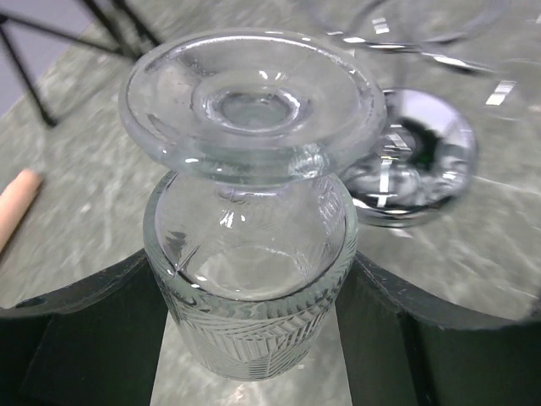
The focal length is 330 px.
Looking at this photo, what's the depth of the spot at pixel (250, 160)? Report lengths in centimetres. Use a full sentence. The z-distance from the camera to the spot at pixel (250, 160) is 7.6 centimetres.
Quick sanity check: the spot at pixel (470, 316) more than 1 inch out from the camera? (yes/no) Yes.
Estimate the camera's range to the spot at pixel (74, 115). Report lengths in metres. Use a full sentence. In camera coordinates, the spot at pixel (74, 115) has a depth of 0.476 metres.
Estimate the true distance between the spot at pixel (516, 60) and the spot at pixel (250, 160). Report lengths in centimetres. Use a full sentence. The actual distance between the spot at pixel (516, 60) and the spot at pixel (250, 160) is close to 38.7 centimetres.
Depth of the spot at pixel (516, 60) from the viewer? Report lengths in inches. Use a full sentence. In this image, the depth of the spot at pixel (516, 60) is roughly 13.1 inches.
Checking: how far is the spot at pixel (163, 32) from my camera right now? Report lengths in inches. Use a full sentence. The spot at pixel (163, 32) is at a depth of 19.3 inches.
